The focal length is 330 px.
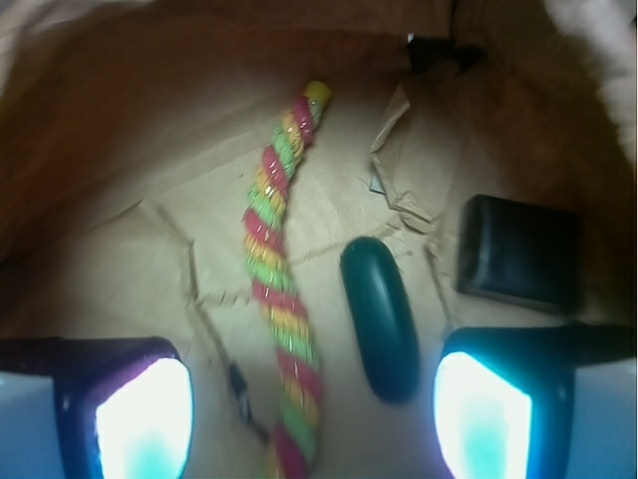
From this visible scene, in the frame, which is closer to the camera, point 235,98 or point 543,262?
point 543,262

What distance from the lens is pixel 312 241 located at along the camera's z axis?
6.36 inches

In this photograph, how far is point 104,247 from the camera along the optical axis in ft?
0.525

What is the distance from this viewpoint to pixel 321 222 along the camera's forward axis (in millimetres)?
163

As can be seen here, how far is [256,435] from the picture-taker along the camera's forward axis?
14.3cm

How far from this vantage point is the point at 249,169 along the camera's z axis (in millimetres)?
168

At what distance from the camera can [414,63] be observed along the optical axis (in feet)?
0.542

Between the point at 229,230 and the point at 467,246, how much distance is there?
11.2 cm

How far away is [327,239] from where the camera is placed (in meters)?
0.161

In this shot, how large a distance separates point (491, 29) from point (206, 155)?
13.3cm

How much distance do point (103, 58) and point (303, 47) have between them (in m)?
0.088

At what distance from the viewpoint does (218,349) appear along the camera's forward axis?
150mm

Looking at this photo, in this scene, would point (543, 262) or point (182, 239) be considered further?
point (182, 239)

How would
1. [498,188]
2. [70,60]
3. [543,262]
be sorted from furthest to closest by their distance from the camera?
[498,188] > [543,262] > [70,60]

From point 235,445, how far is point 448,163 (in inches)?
6.60

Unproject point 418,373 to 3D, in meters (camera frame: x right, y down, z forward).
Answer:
(0.050, 0.056, 0.140)

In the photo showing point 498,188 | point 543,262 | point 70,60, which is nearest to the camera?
point 70,60

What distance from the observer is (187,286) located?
15.6 centimetres

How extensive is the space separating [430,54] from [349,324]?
0.451ft

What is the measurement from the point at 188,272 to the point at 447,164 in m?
0.139

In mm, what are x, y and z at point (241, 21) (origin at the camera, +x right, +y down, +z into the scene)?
(-25, -92, 130)

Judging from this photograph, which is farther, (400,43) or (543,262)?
(400,43)

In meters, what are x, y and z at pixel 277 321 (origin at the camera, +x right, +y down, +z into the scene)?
(-0.011, 0.034, 0.143)
